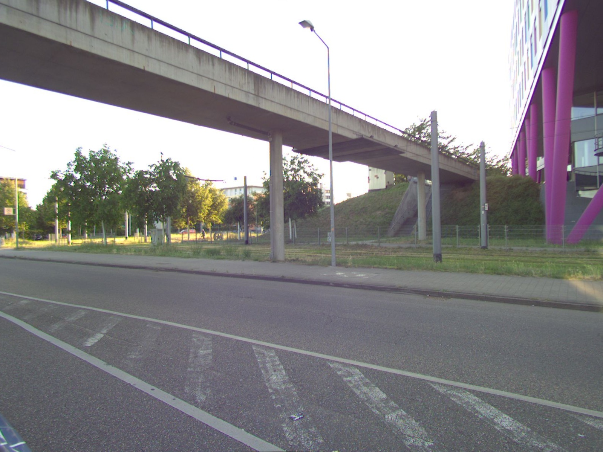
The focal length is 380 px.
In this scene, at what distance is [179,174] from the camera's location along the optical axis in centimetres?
2363

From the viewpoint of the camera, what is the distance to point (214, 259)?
60.0ft

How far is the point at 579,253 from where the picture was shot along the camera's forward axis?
19.3m

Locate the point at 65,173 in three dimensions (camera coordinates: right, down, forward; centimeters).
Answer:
(-1709, -373, 2651)

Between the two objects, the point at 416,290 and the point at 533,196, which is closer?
the point at 416,290

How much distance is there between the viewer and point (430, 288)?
944 cm

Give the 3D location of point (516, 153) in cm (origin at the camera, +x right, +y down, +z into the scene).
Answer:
(2983, -982, 5349)

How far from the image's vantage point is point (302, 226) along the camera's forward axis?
45.1 m

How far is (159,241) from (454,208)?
26.9 meters

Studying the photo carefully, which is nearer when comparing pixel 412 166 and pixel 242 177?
pixel 412 166

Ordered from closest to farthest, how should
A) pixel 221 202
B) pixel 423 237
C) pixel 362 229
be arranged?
pixel 423 237, pixel 362 229, pixel 221 202

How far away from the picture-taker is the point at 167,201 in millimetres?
23289

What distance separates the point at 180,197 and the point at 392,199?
83.2 ft

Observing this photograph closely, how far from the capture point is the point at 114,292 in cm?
926

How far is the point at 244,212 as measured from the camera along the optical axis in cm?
4010

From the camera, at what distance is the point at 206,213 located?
54.8 meters

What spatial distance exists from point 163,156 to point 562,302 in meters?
26.9

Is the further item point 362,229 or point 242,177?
point 362,229

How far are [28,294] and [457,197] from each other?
36.6 metres

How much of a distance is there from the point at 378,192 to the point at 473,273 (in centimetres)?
3529

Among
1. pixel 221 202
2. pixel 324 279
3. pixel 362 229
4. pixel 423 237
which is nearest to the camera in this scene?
pixel 324 279

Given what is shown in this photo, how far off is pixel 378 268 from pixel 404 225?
2856 cm

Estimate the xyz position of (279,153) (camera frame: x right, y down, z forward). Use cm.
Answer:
(-101, -325, 1727)
